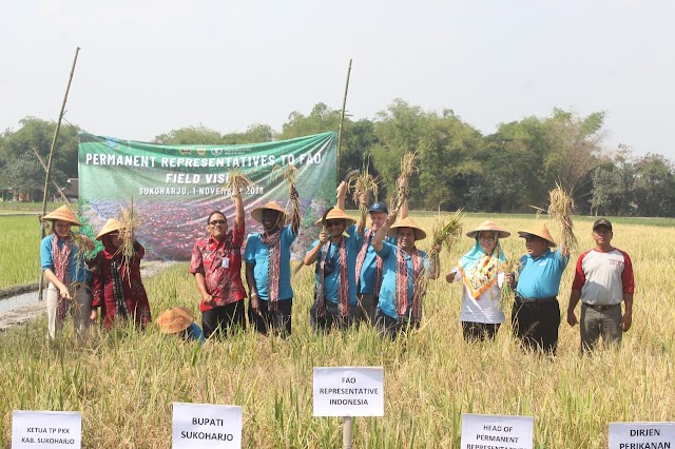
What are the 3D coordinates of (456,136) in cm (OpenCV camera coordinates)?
(1086, -806, 6525)

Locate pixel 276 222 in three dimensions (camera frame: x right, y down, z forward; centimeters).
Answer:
(-48, -1, 563)

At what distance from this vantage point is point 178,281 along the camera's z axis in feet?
33.3

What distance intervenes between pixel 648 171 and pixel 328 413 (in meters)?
61.4

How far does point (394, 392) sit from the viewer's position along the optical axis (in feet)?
13.4

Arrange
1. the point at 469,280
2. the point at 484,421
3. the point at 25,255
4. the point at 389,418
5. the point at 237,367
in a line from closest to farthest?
the point at 484,421 → the point at 389,418 → the point at 237,367 → the point at 469,280 → the point at 25,255

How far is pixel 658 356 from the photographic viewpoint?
5.16 meters

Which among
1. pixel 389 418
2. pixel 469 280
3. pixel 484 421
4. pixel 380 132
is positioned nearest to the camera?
pixel 484 421

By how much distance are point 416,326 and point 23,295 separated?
806 cm

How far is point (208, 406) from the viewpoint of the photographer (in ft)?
8.87

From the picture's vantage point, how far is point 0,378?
165 inches

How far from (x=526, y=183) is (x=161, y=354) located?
58.0 m

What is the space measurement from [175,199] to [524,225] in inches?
862

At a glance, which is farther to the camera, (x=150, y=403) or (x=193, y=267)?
(x=193, y=267)

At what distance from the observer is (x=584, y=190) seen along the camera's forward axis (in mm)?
61375

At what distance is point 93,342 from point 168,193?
20.6 feet

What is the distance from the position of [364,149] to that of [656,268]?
53.1m

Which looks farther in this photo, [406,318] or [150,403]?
[406,318]

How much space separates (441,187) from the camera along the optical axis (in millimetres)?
51562

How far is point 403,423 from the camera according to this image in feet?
11.9

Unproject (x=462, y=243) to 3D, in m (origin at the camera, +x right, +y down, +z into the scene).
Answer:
(3.04, 0.47, 17.31)

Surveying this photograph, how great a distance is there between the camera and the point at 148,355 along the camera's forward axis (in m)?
4.64
